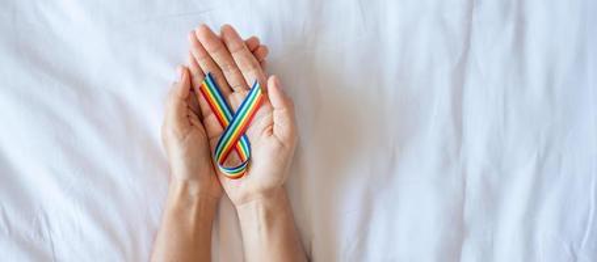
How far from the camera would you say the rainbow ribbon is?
0.822 m
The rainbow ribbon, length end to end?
0.108 m
